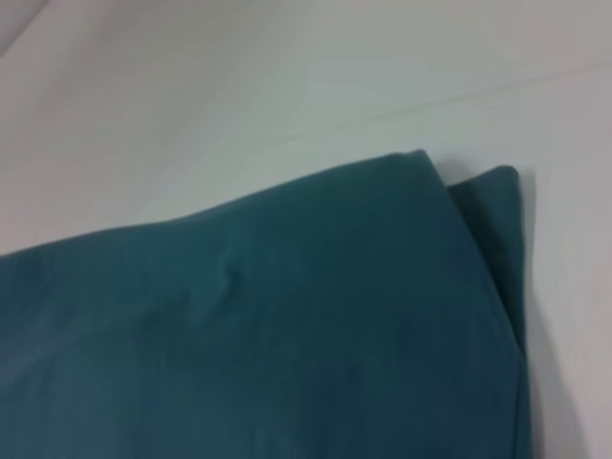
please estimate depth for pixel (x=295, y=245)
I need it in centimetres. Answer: 34.2 cm
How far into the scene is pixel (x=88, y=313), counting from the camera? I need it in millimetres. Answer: 403 mm
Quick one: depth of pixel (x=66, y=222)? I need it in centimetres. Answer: 51.4 cm
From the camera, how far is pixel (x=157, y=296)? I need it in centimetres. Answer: 37.4 cm
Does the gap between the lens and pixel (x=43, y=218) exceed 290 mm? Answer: yes
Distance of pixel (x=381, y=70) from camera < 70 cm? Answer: yes
